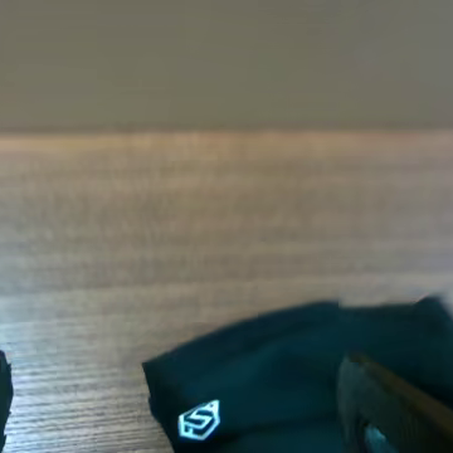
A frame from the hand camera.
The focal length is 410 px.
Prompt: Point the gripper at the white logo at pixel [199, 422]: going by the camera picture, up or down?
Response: To line up on the white logo at pixel [199, 422], the camera view shows the gripper should go down.

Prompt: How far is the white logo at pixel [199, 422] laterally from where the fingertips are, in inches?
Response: I need to move sideways to line up with the white logo at pixel [199, 422], and the move is 0.4 inches to the right.

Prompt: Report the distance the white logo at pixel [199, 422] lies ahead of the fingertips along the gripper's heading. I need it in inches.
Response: Depth-wise, along the approach, the white logo at pixel [199, 422] lies in front of the fingers by 1.8 inches.

